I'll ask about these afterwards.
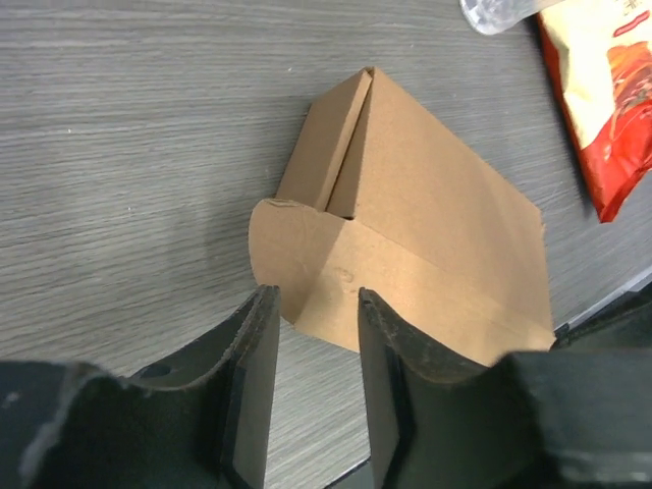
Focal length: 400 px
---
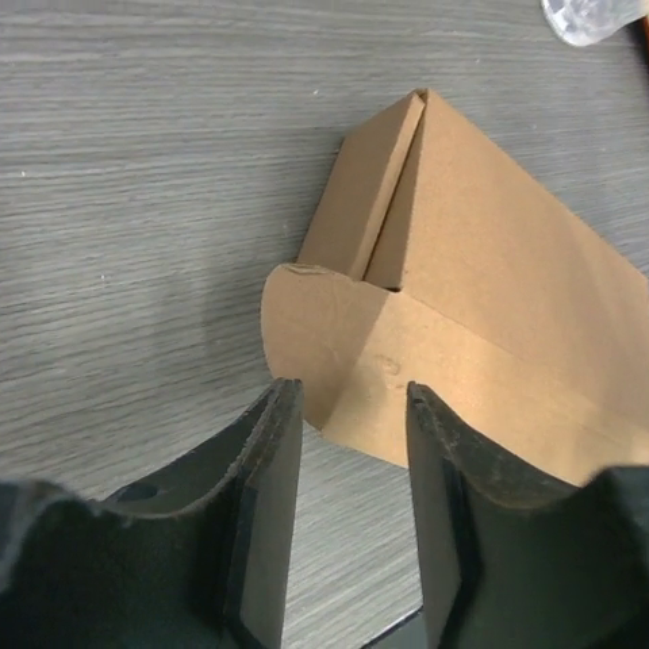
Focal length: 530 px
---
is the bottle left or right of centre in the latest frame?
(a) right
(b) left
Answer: (a) right
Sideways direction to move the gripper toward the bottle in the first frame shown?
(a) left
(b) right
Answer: (b) right
